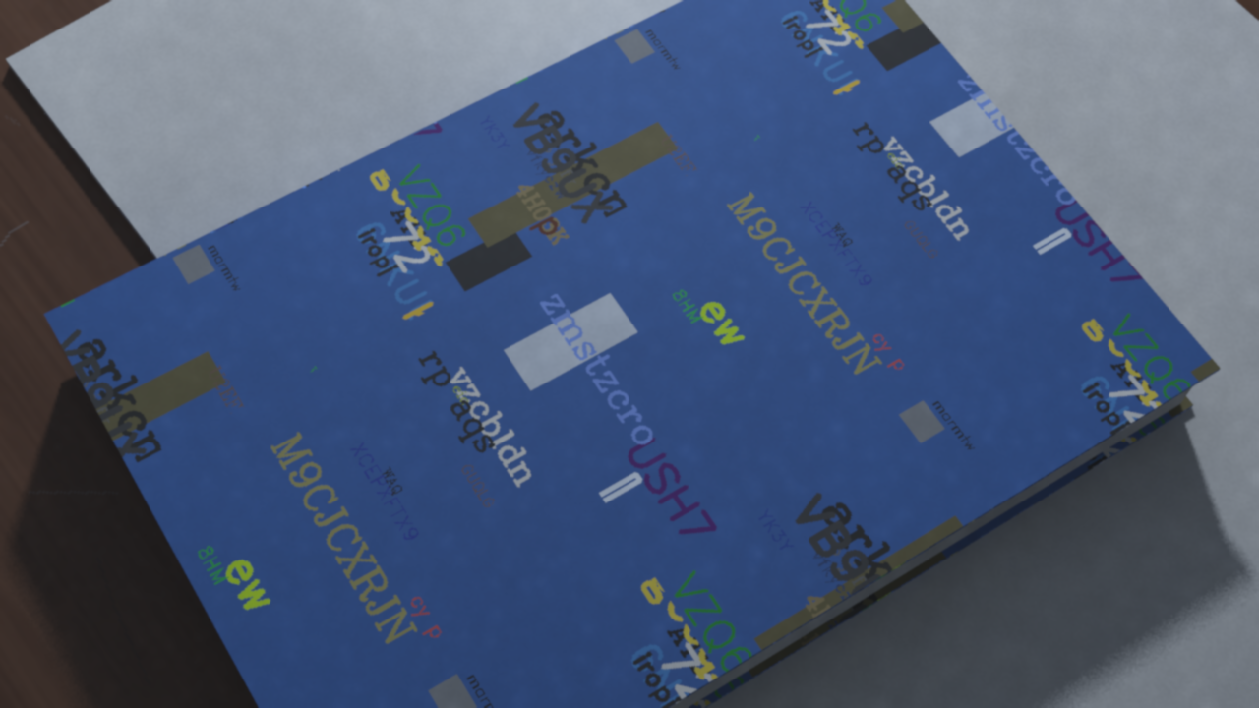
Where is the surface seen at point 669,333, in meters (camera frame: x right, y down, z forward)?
(0.007, -0.004, 0.326)

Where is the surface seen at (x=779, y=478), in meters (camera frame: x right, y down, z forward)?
(0.026, 0.022, 0.313)

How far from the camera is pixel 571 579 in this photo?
30.4 centimetres

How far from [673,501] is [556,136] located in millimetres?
79

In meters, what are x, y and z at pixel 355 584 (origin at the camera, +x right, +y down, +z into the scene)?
(-0.047, 0.039, 0.302)

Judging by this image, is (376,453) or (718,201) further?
(718,201)

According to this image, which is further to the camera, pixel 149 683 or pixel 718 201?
pixel 718 201

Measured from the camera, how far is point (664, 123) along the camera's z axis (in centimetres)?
34.7

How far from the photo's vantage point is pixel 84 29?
37.3 centimetres

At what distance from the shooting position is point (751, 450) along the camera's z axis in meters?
0.316

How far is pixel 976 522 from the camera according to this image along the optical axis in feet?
1.056

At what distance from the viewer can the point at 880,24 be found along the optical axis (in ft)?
1.179

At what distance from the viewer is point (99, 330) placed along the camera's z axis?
1.059 ft

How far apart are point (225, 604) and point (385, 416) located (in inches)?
1.69

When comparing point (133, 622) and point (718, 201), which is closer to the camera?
point (133, 622)

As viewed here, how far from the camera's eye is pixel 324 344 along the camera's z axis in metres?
0.323

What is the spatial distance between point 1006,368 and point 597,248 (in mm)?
79

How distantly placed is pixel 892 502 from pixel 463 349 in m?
0.082

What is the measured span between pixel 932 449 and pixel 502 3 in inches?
5.43

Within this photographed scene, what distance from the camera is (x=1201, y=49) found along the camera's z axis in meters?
0.380

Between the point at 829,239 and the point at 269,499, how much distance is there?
0.374 ft
